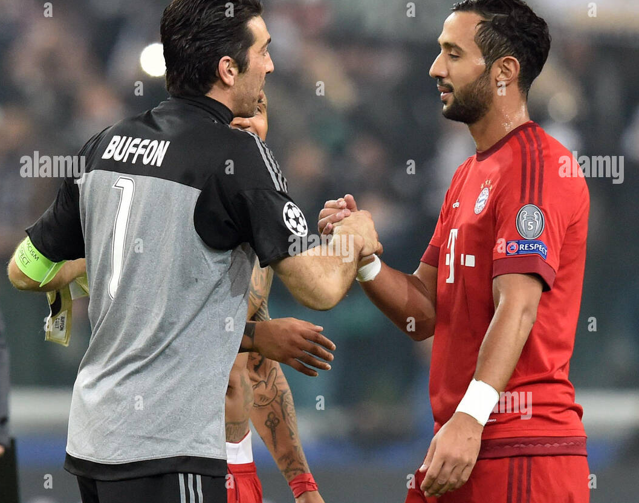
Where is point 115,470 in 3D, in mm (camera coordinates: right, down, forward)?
(-492, 528, 4408)

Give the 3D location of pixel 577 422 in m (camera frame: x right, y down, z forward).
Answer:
(0.74, 0.49, 5.21)

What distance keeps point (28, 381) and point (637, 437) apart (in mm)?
3923

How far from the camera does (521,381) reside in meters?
5.09

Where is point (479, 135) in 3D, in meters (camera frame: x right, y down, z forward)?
(0.50, -0.36, 5.70)

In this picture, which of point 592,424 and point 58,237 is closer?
point 58,237

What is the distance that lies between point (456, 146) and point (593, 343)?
1.65m

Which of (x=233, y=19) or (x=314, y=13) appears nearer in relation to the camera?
(x=233, y=19)

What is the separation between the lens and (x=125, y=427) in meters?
4.40

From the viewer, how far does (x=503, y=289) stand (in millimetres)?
4850

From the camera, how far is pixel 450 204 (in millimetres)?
5807

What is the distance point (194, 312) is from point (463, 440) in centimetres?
78

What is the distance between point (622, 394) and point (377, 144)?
2.43 meters

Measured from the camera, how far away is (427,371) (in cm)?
1179

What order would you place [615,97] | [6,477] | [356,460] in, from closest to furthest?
[6,477] < [356,460] < [615,97]

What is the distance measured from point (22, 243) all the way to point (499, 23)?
1.58 m

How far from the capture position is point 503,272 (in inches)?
192

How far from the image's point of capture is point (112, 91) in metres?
12.5

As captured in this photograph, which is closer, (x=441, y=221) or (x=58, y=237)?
(x=58, y=237)

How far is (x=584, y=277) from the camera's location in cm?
1285

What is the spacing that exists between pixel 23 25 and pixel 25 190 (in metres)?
1.45

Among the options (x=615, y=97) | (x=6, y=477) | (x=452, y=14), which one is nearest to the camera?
(x=452, y=14)

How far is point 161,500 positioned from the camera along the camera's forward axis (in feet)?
14.3
